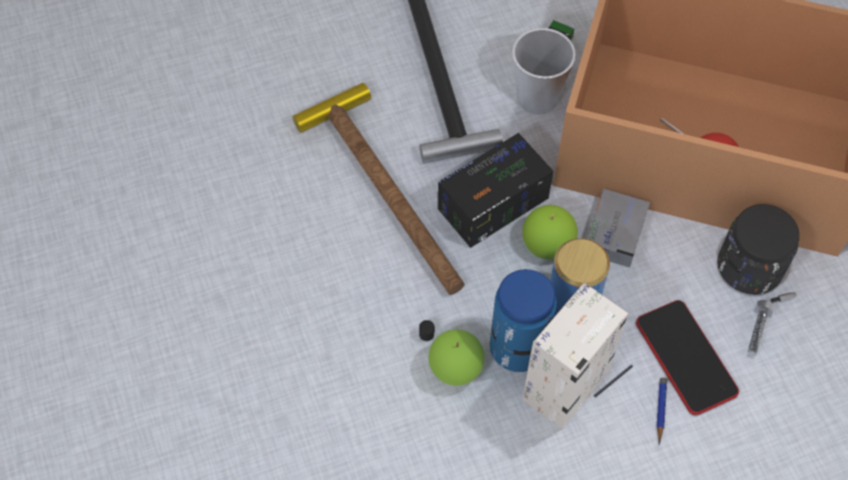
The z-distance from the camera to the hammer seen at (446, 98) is 1.69 m.
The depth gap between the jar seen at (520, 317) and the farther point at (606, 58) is 0.36 m.
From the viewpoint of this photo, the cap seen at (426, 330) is 1.52 m away.
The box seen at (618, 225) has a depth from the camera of 1.59 m.
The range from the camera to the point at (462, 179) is 1.57 m.
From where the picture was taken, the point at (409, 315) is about 1.56 m away.
